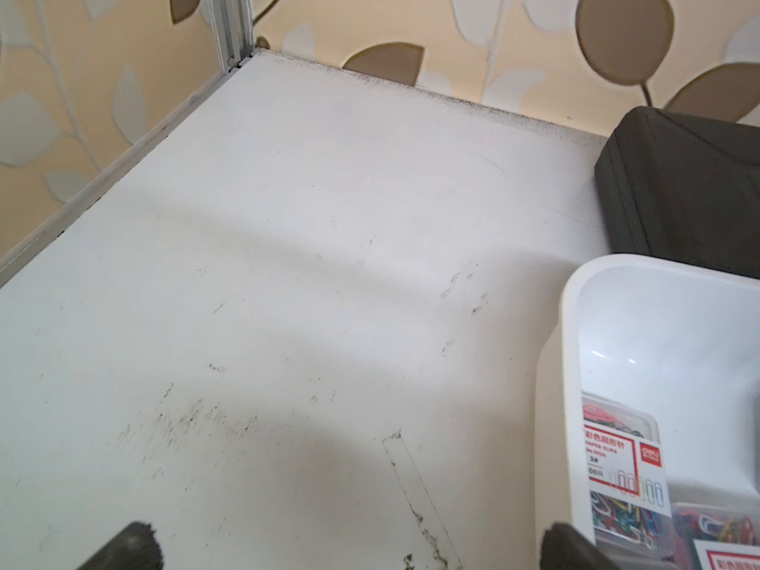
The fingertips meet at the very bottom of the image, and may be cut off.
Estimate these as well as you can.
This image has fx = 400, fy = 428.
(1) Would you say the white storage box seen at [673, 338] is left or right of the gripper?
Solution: right
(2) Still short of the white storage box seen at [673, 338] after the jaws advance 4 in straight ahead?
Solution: yes
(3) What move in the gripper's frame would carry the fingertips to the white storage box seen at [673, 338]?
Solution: right: 7.7 in / down: 1.2 in / forward: 5.8 in
